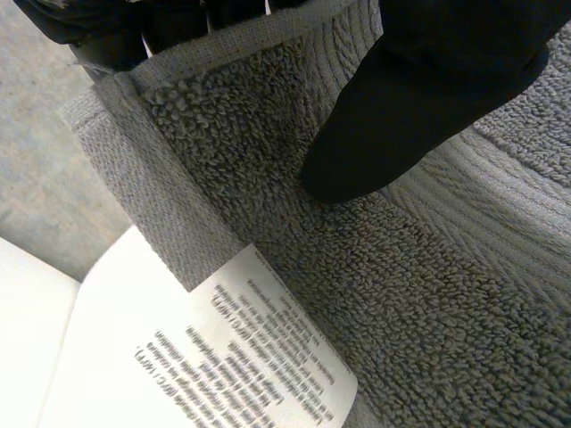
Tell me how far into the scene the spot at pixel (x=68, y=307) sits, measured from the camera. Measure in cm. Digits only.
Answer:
47.9
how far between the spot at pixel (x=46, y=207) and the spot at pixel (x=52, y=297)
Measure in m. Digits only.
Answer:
0.133
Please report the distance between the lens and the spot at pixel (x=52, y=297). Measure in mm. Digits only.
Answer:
473
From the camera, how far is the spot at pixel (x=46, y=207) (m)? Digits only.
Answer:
0.510
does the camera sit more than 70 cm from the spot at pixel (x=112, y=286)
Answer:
no
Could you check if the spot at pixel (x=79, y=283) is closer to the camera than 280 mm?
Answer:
no
